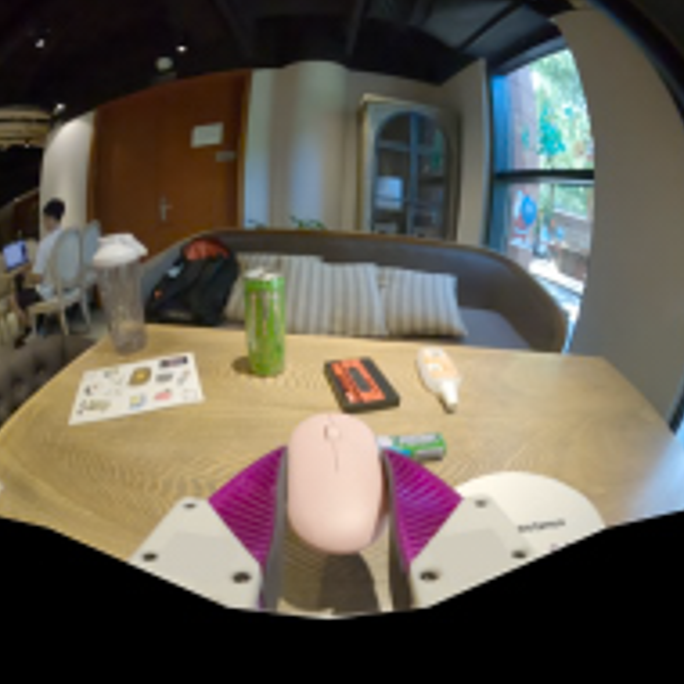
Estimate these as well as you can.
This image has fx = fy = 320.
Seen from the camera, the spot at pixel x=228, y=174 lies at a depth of 260.8 centimeters.
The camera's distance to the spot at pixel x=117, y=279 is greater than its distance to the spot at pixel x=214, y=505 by 33.1 centimeters.
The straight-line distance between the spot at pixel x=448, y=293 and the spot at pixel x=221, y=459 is 117.4 centimeters.
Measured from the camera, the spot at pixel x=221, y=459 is 30.6 centimeters away.
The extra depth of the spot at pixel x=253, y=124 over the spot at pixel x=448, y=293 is 107.5 centimeters.
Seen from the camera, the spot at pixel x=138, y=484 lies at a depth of 24.8 centimeters.
